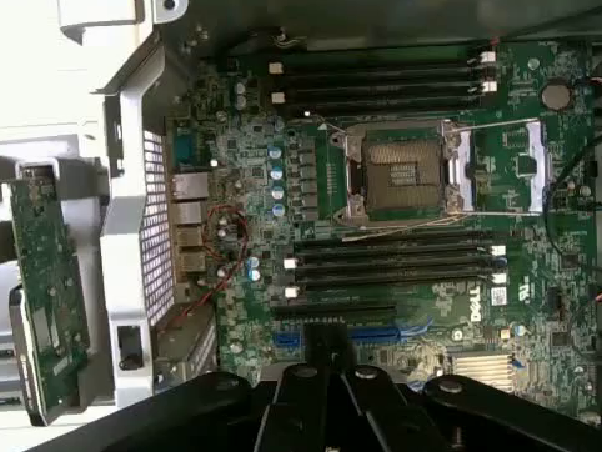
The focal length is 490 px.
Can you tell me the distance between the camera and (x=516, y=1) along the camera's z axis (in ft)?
0.890

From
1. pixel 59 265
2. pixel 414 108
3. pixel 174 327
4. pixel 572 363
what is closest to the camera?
pixel 174 327

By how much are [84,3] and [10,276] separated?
253 mm

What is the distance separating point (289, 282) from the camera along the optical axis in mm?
347

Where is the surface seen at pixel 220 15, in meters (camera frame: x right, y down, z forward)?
(-0.041, -0.107, 0.244)

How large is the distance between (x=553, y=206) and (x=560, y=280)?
0.180 ft

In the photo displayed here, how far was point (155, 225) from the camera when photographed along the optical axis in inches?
10.81

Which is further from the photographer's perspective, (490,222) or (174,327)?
(490,222)

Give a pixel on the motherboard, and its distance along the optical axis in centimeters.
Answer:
(412,269), 36.0 centimeters

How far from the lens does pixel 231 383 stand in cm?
10.5

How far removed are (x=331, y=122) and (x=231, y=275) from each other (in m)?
0.132

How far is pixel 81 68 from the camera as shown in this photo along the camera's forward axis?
1.191 feet

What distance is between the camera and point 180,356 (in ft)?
0.845

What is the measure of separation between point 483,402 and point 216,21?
232mm

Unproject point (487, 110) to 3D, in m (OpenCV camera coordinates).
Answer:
(0.134, -0.083, 0.353)

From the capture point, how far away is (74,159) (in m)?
0.348

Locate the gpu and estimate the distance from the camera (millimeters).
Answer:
(48, 281), 314 millimeters

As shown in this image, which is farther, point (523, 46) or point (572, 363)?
point (572, 363)

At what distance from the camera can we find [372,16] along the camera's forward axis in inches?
11.05
